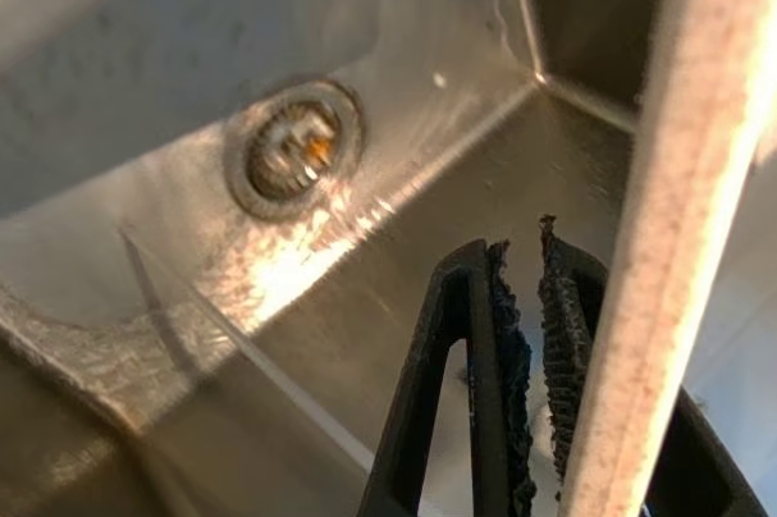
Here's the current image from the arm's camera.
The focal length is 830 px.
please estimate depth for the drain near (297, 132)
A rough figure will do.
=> about 0.61 meters
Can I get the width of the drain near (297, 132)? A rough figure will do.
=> about 0.11 meters
